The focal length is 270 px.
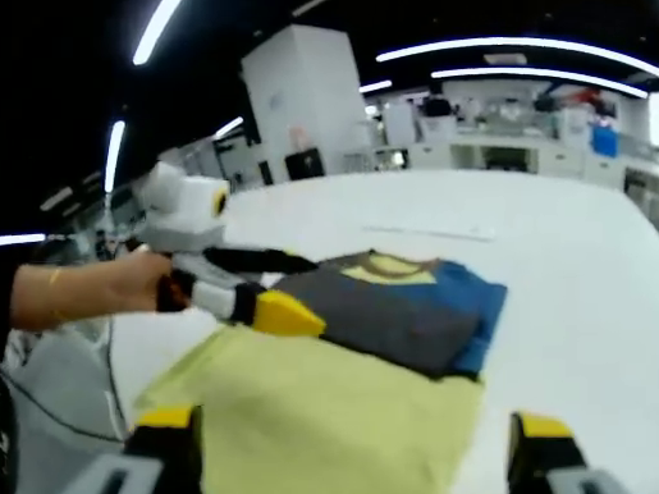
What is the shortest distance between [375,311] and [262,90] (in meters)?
3.389

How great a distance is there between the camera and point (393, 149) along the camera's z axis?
242.1 cm

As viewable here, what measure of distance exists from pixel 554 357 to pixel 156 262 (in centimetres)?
37.9

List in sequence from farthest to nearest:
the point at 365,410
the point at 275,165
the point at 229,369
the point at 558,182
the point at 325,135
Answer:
the point at 275,165
the point at 325,135
the point at 558,182
the point at 229,369
the point at 365,410

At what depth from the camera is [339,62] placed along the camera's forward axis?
2804mm

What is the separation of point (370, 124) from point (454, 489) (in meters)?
2.847

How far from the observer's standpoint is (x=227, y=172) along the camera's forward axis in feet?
20.044

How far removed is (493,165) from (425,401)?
328.0 cm

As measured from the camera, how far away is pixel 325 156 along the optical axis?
2.826m

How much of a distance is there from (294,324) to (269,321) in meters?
0.018

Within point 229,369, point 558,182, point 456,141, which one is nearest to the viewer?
point 229,369

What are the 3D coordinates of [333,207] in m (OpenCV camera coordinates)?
(0.011, -0.118, 0.804)

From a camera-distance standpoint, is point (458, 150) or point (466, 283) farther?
point (458, 150)

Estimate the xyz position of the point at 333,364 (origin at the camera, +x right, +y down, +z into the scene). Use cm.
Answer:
(0.3, 11.9, 25.6)

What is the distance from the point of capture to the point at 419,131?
231.9 cm

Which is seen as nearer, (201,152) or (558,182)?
(558,182)

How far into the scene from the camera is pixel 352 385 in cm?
22.4

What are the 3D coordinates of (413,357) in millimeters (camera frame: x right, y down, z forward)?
(79, 103, 228)

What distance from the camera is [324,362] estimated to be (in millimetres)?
261

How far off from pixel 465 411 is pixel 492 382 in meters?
0.042

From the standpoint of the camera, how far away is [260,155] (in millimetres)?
3370

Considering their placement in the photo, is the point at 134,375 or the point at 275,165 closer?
the point at 134,375

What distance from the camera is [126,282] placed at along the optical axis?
190 mm
